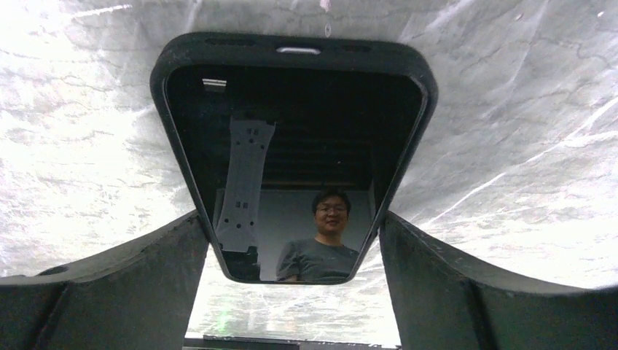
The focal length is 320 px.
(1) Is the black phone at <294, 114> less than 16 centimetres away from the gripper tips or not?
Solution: yes
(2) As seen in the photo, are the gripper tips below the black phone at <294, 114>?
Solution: yes
